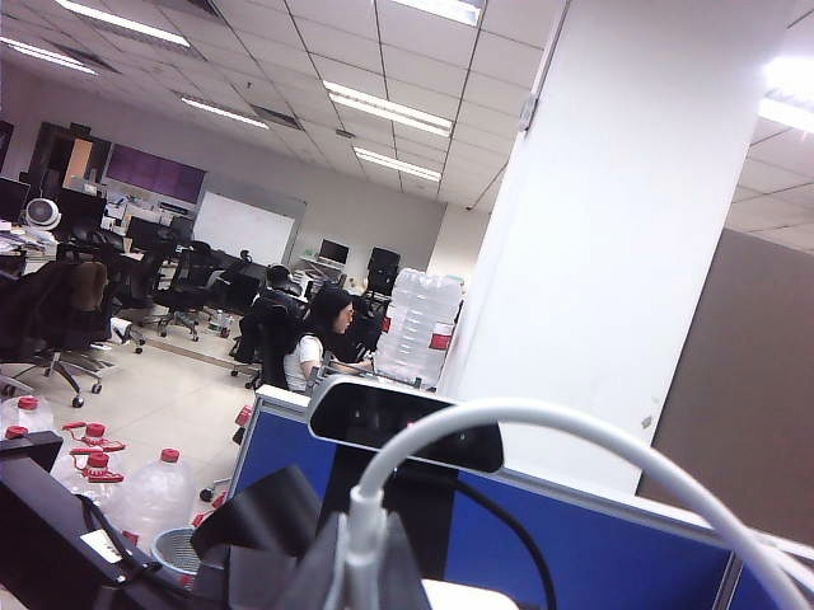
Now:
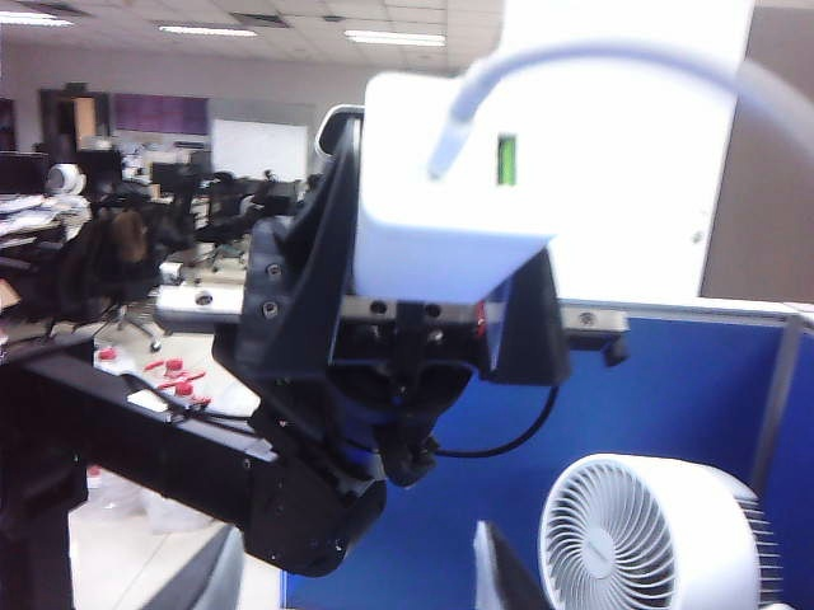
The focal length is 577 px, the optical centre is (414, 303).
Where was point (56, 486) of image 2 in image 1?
moved
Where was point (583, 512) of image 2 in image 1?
out of view
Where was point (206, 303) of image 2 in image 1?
moved
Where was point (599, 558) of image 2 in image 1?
out of view
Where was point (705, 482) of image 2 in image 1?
out of view
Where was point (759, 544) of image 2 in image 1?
out of view
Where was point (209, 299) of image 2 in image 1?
moved
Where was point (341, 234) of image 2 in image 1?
moved
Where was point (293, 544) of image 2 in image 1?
moved
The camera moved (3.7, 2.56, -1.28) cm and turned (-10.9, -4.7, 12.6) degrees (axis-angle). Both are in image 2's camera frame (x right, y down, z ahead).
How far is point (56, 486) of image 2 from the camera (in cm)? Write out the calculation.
Match in image 1: it moved, so can't triangulate
Estimated depth ≈ 38.7 cm
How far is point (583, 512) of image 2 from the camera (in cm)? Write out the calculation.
Match in image 1: out of view, so can't triangulate
Estimated depth ≈ 57.9 cm
